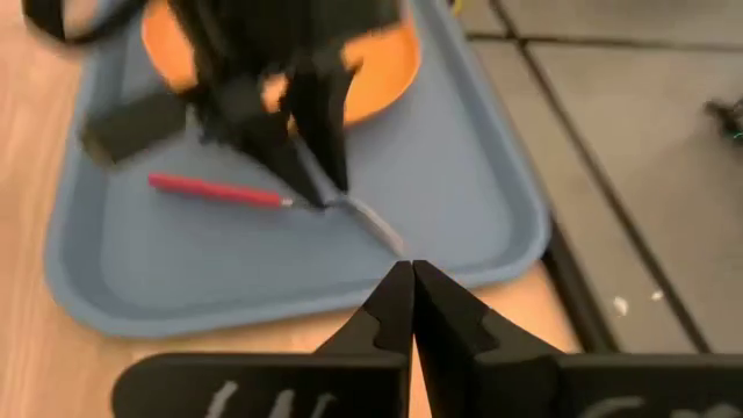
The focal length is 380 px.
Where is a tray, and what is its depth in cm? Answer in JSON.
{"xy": [171, 265], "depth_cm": 25.2}
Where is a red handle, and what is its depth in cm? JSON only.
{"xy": [168, 184], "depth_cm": 27.5}
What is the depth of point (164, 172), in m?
0.28
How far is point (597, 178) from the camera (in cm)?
158.6
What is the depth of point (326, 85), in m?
0.20
